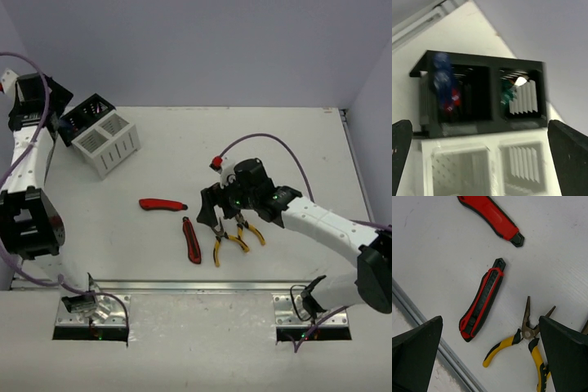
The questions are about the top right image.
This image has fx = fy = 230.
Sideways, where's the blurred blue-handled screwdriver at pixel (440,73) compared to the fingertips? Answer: left by 4.8 centimeters
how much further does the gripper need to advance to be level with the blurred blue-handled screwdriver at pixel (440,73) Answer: about 10.5 centimeters
